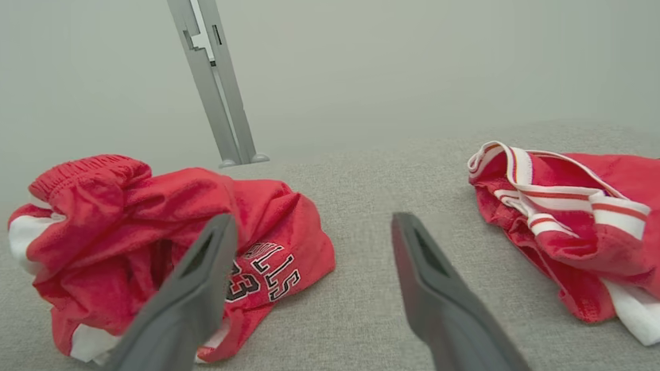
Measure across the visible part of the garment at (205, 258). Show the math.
Real size ≈ 19.3 cm
Opposite edges: (15, 257), (334, 259)
Apparent size = √((334 - 15)² + (259 - 257)²) = 319 px
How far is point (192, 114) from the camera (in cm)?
78.8
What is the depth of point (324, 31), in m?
0.699
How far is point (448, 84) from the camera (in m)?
0.742
